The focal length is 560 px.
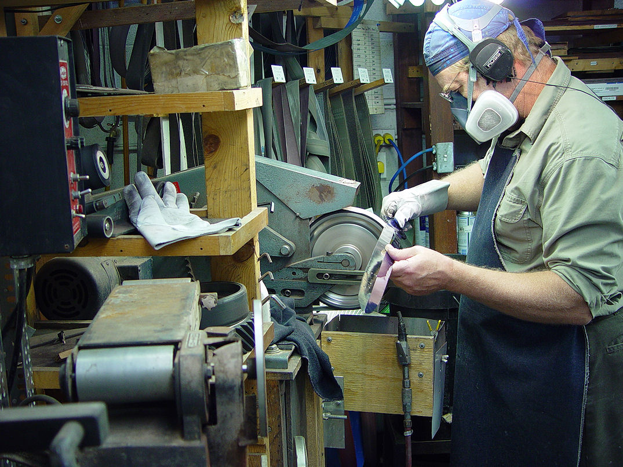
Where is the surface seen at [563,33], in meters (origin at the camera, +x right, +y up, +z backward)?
(1.56, 1.24, -3.47)

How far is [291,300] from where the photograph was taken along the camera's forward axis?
191cm

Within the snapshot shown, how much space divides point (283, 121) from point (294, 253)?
1.51 metres

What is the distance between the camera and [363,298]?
69.2 inches

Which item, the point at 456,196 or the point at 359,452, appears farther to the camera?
the point at 359,452

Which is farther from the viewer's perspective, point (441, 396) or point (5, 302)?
point (441, 396)

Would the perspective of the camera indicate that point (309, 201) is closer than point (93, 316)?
No

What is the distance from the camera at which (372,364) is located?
2.04 m

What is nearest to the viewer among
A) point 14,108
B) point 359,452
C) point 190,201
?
point 14,108

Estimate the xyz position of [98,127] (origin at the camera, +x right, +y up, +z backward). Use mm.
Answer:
(-1216, 606, -3203)

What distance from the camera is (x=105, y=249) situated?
117 centimetres

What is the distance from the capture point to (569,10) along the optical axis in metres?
4.11

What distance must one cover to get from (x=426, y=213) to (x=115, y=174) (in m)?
2.07

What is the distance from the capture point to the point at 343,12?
421cm

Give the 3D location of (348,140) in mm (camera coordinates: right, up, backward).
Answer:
(270, 688, -4156)

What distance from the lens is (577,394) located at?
1531 millimetres

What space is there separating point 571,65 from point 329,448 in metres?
2.60

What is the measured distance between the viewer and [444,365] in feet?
6.88

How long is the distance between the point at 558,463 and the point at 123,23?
188cm

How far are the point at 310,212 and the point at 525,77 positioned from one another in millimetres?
959

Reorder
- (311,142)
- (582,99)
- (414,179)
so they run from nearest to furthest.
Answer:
(582,99), (311,142), (414,179)

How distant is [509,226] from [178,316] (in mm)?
1099

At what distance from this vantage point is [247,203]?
145 centimetres
